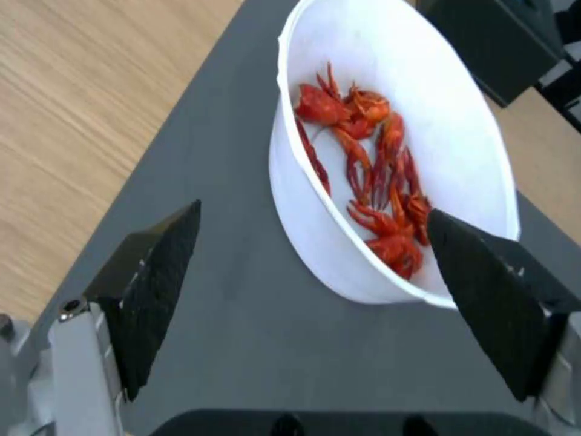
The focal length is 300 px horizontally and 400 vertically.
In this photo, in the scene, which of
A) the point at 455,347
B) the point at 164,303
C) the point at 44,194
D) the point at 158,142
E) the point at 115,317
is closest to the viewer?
the point at 115,317

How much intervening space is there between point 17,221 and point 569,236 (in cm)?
69.4

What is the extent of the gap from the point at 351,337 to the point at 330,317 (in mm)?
24

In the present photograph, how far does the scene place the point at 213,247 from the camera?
9.45 inches

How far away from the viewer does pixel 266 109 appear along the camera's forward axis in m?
0.31

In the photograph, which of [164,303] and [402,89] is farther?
[402,89]

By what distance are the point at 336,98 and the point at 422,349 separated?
0.695 feet

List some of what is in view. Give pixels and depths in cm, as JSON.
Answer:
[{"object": "bowl", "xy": [435, 121], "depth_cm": 31.2}]

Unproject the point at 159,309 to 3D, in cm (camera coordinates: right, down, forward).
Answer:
(-4.1, 2.1, 9.4)

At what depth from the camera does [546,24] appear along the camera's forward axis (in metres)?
0.45

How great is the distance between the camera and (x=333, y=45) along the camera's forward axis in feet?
0.97

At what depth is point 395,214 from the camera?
0.31 metres

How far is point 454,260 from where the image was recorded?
4.13 inches

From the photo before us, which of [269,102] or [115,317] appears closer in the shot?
[115,317]

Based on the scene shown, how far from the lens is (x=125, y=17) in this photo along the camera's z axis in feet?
0.91

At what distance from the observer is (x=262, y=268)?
9.90 inches

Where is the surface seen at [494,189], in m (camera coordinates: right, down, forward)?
(0.191, -0.020, 0.270)
